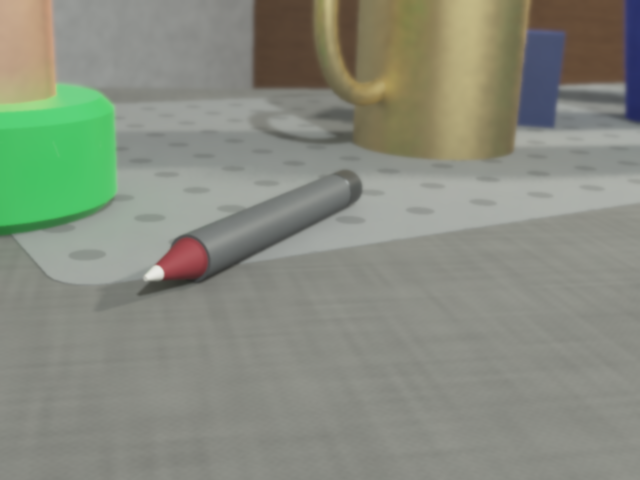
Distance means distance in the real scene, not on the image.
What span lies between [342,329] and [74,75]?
3489 millimetres

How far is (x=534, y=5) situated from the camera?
310.0cm

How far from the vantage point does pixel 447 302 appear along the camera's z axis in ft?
0.66

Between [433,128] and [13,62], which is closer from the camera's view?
[13,62]

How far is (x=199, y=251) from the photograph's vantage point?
0.660 ft

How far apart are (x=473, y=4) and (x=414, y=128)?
5.7cm

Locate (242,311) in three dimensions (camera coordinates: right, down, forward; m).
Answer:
(-0.018, 0.016, 0.190)

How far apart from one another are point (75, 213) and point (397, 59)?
17.2cm

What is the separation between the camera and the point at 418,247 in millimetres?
243

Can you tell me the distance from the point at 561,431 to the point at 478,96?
0.795 feet

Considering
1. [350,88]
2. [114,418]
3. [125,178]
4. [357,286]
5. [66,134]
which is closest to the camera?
[114,418]

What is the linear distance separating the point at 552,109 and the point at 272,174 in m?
0.21

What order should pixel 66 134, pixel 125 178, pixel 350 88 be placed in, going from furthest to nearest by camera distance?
pixel 350 88, pixel 125 178, pixel 66 134

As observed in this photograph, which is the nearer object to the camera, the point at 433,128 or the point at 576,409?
the point at 576,409

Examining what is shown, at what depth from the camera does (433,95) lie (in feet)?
1.19

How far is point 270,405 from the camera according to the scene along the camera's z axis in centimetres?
14.8

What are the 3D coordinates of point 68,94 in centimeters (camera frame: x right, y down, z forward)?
(-8.1, -4.7, 26.9)

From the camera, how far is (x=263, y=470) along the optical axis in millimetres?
128

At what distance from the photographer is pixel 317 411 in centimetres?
14.6

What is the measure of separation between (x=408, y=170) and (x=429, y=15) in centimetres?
6.7

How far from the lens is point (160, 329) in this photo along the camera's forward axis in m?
0.18

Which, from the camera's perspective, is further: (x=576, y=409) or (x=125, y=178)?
(x=125, y=178)

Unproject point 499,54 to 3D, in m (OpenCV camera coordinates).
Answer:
(0.078, -0.080, 0.363)
